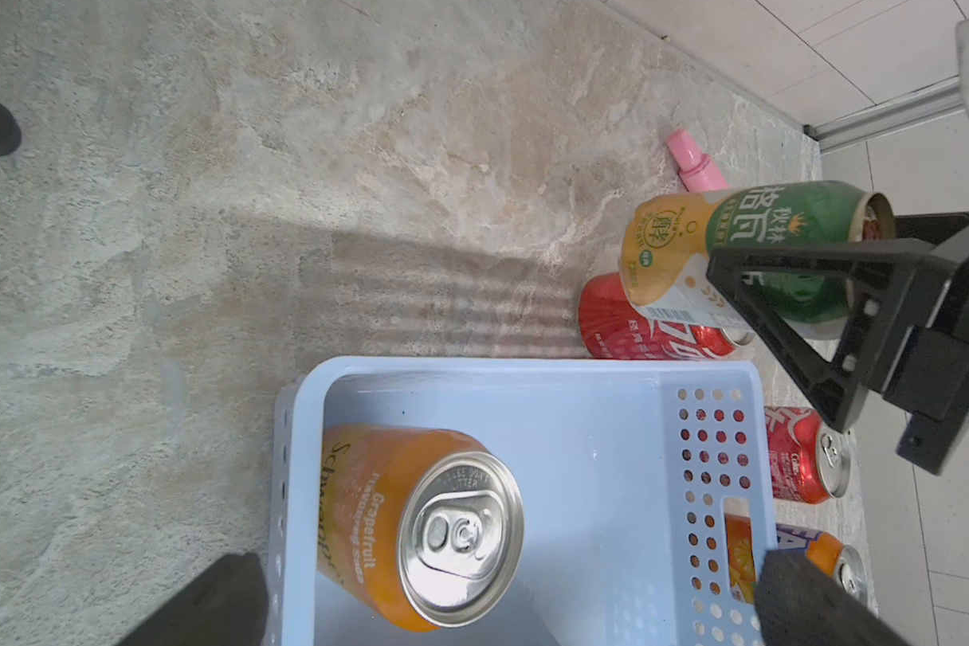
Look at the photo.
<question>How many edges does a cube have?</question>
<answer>Twelve</answer>
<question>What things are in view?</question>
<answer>Several drink cans, a light blue basket, a pink object and a black gripper.</answer>
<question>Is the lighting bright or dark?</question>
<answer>Fairly bright</answer>
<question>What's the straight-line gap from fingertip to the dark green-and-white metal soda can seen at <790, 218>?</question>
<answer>18.8 centimeters</answer>
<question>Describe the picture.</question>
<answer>A black gripper holds a green and yellow can near a light blue plastic basket with an orange can inside, while more cans lie on a stone-look surface.</answer>
